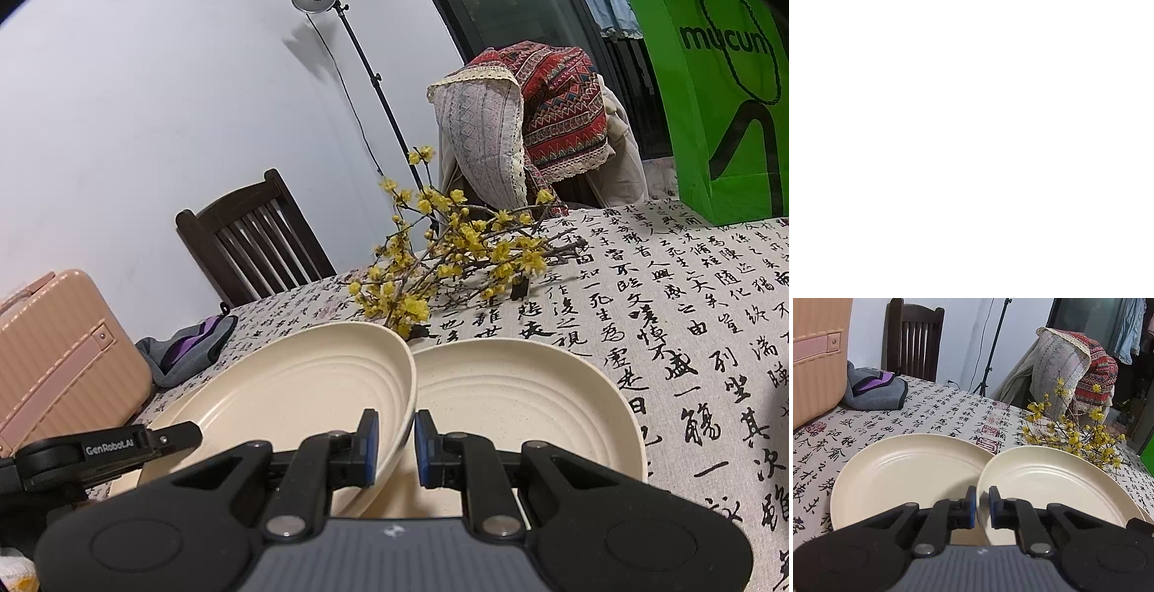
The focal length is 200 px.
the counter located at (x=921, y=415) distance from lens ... 36 cm
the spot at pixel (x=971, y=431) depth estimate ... 35 cm
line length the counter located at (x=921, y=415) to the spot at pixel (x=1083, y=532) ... 34 cm
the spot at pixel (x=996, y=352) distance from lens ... 151 cm
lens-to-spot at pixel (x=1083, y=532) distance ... 6 cm
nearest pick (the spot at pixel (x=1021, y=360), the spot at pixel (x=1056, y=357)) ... the spot at pixel (x=1056, y=357)
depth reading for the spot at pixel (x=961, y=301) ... 106 cm
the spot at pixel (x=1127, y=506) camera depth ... 18 cm
